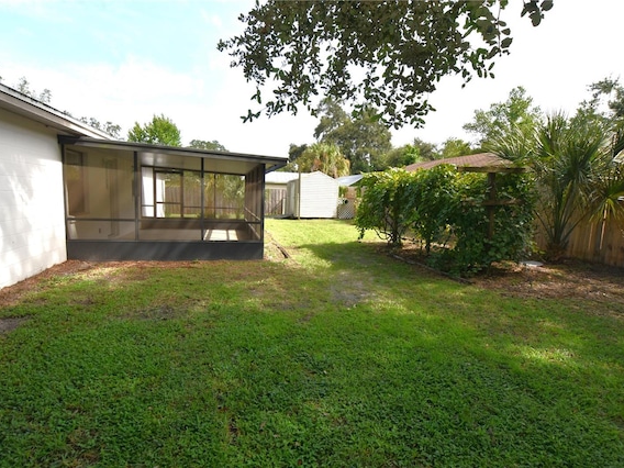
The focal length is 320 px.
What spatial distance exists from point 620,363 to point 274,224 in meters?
13.2

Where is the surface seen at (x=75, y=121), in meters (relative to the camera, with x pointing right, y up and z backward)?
(-4.25, 2.02, -5.79)

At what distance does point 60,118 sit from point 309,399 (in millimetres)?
5897

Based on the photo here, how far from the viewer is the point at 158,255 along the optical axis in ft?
23.2

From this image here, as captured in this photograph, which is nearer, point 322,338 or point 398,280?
point 322,338

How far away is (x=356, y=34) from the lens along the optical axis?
3.14 m

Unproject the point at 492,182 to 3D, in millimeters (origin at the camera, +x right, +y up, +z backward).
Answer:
(3286, 929, -5935)

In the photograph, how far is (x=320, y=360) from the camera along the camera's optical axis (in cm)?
298

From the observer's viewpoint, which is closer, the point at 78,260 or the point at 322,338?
the point at 322,338

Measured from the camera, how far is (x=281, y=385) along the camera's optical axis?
260 centimetres

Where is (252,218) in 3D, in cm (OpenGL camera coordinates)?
(-173, 46, -936)

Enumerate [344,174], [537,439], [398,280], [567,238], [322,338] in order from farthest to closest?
[344,174]
[567,238]
[398,280]
[322,338]
[537,439]

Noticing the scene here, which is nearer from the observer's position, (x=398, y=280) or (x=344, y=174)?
(x=398, y=280)

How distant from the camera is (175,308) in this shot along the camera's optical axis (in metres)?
4.21

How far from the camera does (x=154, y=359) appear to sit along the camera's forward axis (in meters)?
2.88

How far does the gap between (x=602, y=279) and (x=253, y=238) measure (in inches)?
301

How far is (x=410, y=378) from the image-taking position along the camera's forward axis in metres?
2.72

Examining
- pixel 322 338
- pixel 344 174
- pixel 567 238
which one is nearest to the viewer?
pixel 322 338

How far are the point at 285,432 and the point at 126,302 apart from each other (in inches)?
127

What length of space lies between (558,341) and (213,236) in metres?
7.59

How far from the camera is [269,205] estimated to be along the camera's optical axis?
20871 millimetres

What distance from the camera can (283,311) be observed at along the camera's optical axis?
4255 millimetres

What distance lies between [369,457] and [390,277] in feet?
14.7
